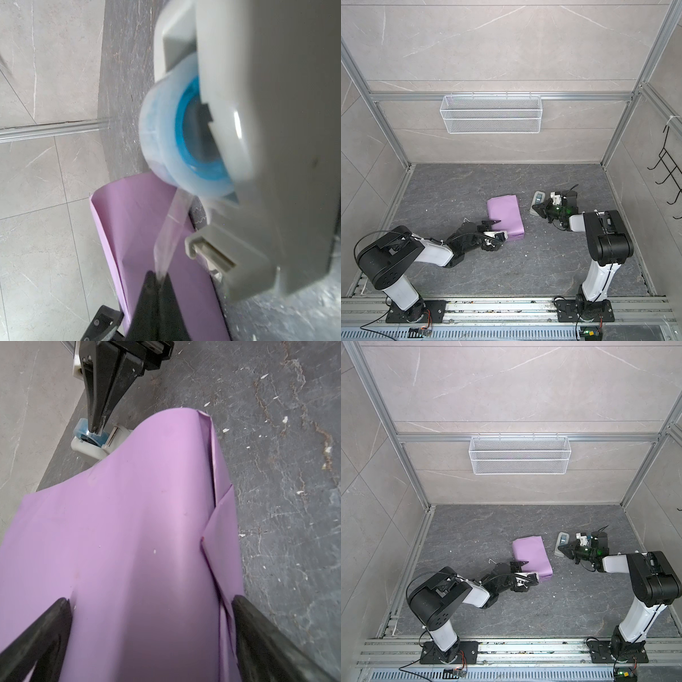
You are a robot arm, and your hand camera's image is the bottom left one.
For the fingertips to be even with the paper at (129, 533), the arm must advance two centimetres.
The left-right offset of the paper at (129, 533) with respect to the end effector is one centimetre left.
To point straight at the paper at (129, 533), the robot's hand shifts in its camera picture up.
